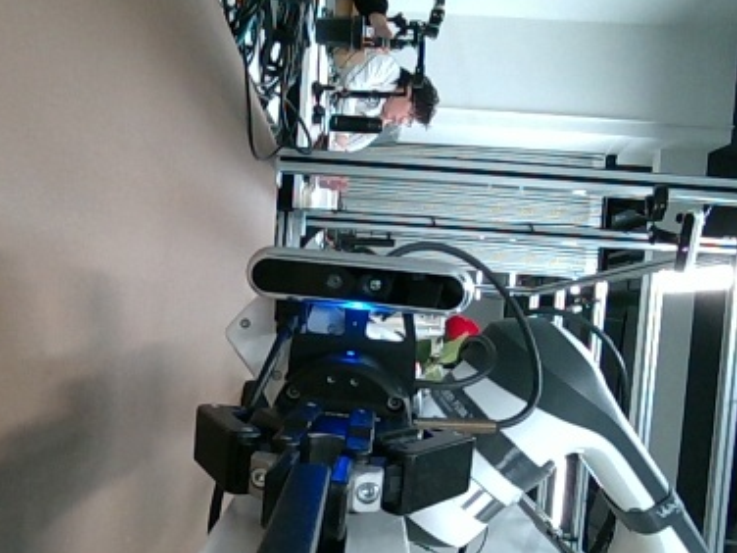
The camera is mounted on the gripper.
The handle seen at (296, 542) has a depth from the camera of 16.8cm.
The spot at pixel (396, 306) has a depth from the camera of 36.5cm.
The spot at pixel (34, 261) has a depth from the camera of 39.9cm.
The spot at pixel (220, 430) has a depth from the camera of 30.7cm.
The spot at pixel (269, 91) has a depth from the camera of 121.3cm.
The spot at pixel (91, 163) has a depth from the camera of 47.7cm.
